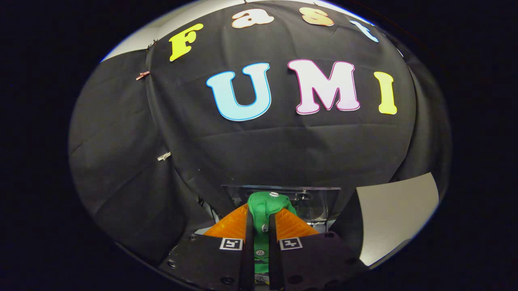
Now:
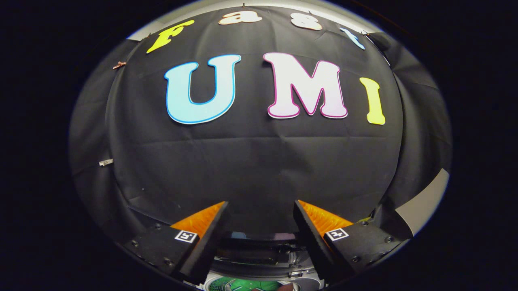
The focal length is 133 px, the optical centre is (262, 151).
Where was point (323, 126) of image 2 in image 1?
[339, 117]
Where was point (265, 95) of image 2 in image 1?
[293, 96]
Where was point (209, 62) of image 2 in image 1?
[244, 71]
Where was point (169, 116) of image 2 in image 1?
[222, 116]
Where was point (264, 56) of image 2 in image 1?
[289, 64]
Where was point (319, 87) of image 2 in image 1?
[335, 87]
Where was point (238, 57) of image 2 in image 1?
[267, 65]
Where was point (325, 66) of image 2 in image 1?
[341, 66]
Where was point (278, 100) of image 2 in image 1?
[303, 101]
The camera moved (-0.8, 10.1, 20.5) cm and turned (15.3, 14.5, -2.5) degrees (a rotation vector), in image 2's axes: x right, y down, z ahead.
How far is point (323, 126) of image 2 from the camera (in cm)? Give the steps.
In image 1: (339, 117)
Lens distortion: too large to triangulate
Depth by eye ≈ 47.1 cm
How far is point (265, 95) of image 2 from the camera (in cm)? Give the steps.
In image 1: (293, 96)
Lens distortion: too large to triangulate
Depth by eye ≈ 42.6 cm
